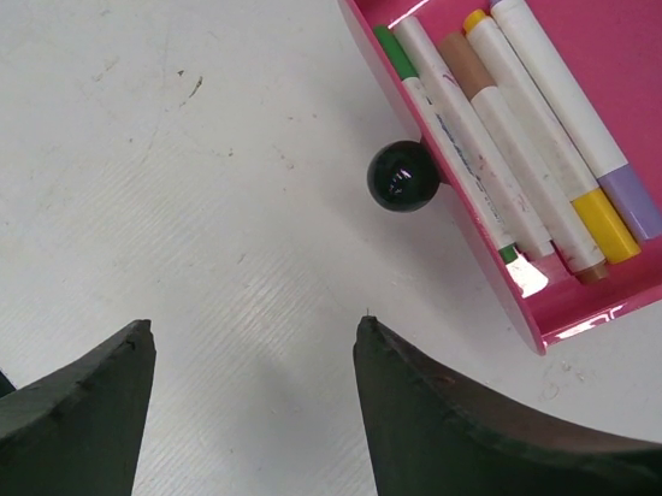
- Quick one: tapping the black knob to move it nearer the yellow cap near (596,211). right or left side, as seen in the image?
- left
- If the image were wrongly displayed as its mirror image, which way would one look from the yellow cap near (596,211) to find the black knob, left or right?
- right
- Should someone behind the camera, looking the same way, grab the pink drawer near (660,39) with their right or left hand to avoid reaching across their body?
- right
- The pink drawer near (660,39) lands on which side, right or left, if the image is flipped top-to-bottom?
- right
